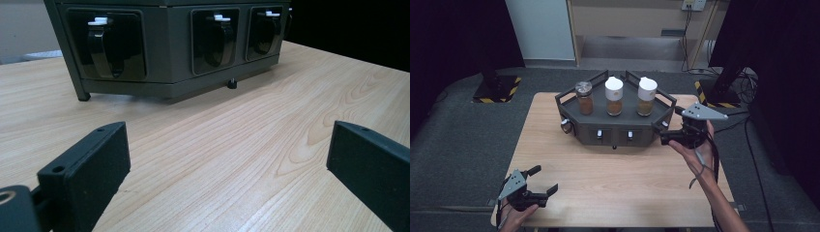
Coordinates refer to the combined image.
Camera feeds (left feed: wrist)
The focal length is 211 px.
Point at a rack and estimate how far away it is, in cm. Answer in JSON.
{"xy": [169, 43], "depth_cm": 24.7}
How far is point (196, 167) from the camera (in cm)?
21.0
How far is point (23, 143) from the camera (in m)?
0.22
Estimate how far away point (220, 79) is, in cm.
33.5
